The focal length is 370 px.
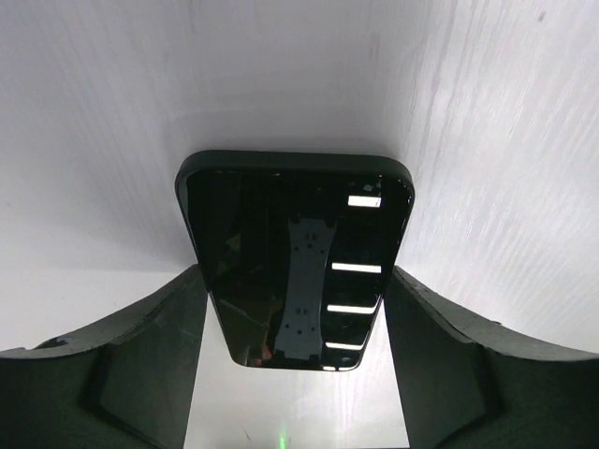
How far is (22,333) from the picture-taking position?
7.79 inches

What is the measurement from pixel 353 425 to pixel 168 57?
352 mm

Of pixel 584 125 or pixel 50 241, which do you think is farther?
pixel 50 241

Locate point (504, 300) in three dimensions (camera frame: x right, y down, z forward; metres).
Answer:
(0.097, 0.034, 0.174)

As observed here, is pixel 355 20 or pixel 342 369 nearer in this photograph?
pixel 355 20

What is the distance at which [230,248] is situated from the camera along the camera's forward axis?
0.124 m

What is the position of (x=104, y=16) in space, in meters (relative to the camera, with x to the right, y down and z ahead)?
(-0.043, -0.047, 0.080)

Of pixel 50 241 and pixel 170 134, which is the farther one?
pixel 50 241

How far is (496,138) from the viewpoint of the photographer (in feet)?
0.343

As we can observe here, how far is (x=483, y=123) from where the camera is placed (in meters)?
0.101

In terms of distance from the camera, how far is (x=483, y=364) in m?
0.067

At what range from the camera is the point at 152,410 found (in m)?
0.089

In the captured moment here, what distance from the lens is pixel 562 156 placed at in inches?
4.31

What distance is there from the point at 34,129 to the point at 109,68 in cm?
3.3

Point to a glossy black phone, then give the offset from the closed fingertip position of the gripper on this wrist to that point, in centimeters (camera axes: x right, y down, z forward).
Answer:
(299, 270), offset (0.1, -0.3, -1.8)

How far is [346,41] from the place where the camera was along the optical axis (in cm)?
8.4

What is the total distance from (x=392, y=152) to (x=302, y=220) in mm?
33

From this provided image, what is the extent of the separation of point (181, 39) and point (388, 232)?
7.8 centimetres
